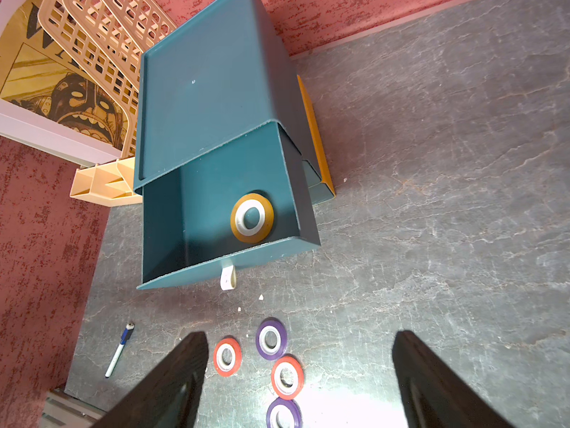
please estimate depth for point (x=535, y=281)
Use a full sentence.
Point (x=535, y=281) sits 10.9 inches from the camera.
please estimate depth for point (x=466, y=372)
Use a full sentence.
Point (x=466, y=372) sits 11.3 inches from the camera.
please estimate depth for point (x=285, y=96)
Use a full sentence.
Point (x=285, y=96) sits 10.4 inches from the camera.
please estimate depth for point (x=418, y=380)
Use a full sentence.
Point (x=418, y=380) sits 3.0 inches from the camera.
